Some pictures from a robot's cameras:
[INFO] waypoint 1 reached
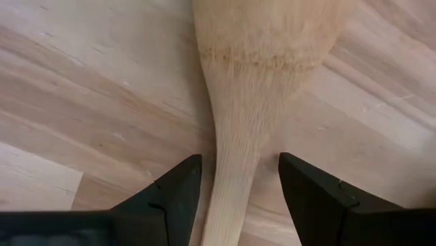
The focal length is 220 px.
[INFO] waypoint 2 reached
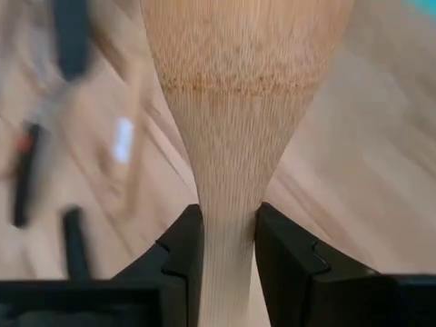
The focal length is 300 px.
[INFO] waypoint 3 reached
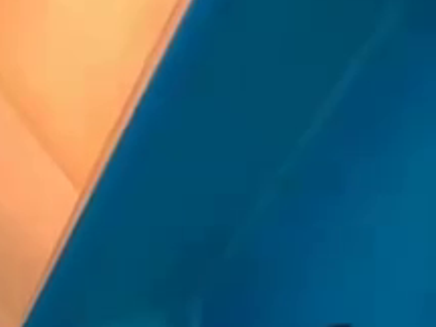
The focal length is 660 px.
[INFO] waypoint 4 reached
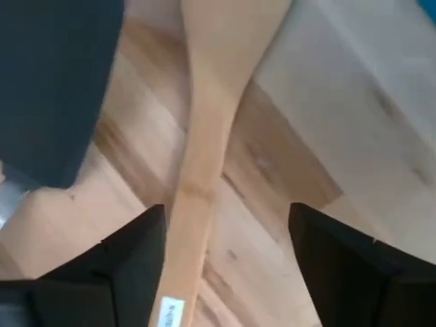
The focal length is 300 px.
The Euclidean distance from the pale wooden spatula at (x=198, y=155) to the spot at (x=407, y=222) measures 10.9 centimeters.
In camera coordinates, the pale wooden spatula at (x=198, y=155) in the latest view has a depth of 15.4 centimeters.
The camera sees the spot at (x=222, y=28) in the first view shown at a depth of 7.9 centimeters.
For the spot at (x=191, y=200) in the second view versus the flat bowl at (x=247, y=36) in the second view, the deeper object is the spot at (x=191, y=200) in the second view.
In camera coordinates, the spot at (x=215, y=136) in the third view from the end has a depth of 8.1 centimeters.
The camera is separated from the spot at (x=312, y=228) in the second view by 18.2 centimeters.
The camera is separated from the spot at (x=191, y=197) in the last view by 15.6 centimeters.
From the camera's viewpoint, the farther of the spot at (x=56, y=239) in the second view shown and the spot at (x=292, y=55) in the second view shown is the spot at (x=56, y=239) in the second view shown.
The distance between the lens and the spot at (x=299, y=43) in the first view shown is 8.3 centimeters.
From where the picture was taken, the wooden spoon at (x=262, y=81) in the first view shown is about 8.6 centimeters away.
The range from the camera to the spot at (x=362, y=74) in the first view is 9.9 centimeters.
